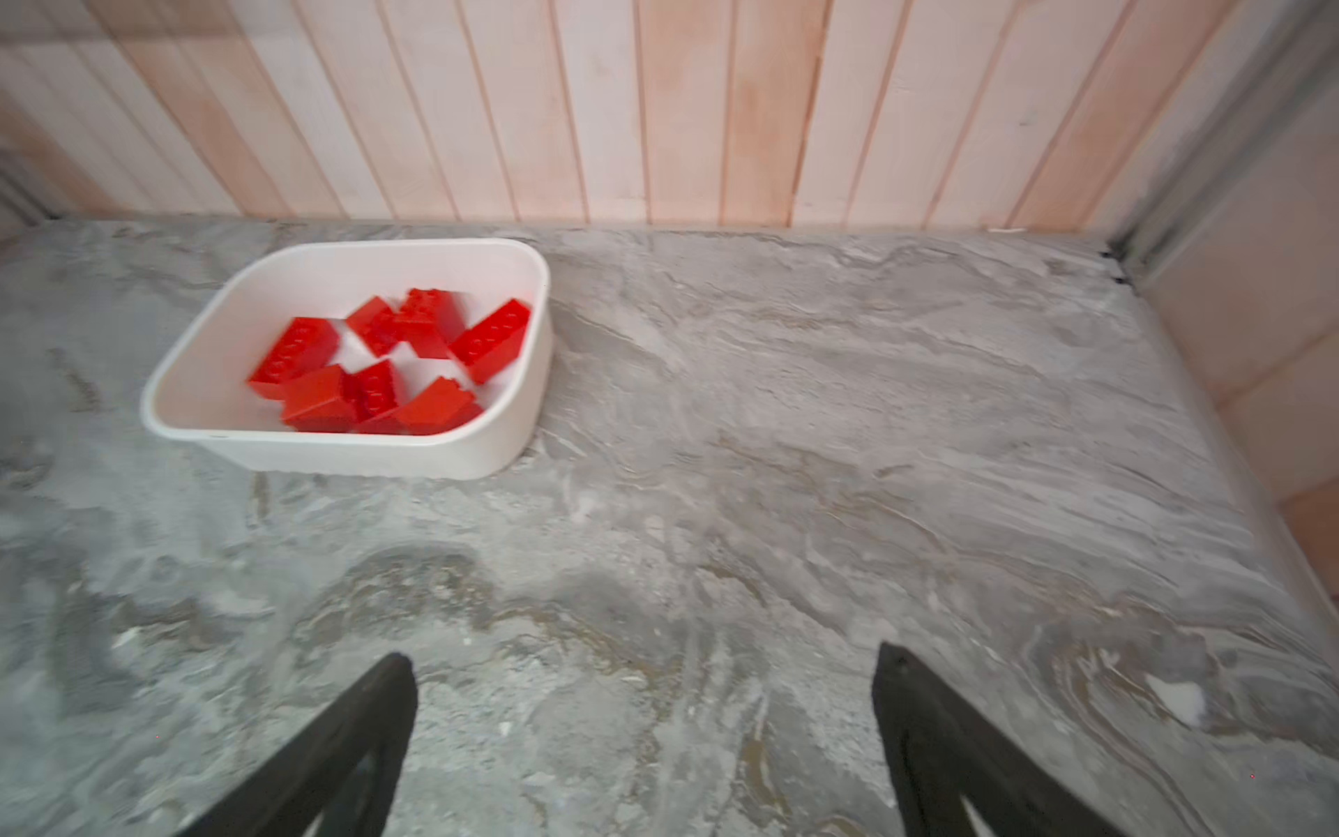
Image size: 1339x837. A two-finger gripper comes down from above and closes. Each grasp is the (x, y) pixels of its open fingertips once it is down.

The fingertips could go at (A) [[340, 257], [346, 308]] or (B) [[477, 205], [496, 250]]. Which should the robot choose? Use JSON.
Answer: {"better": "A", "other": "misses"}

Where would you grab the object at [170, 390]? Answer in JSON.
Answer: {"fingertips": [[294, 510], [347, 423]]}

